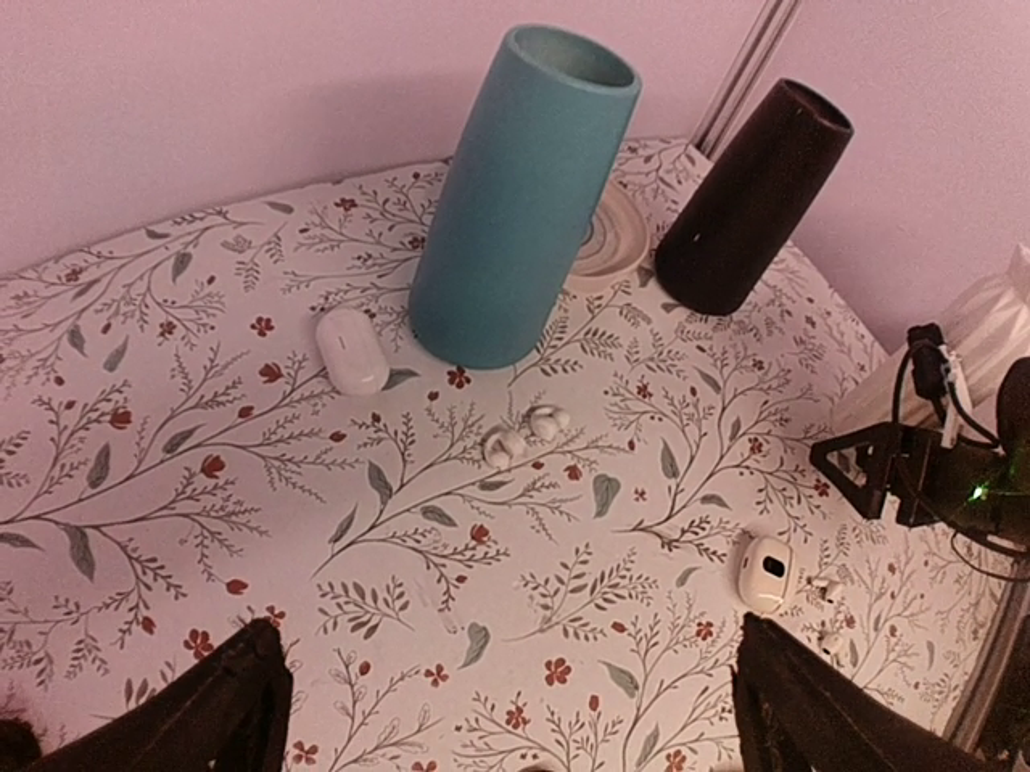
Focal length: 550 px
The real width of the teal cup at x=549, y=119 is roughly 8.1 cm.
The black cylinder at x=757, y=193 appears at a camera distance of 37.6 cm.
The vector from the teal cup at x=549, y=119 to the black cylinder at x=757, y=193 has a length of 22.9 cm.
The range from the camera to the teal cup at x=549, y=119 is 22.7 cm.
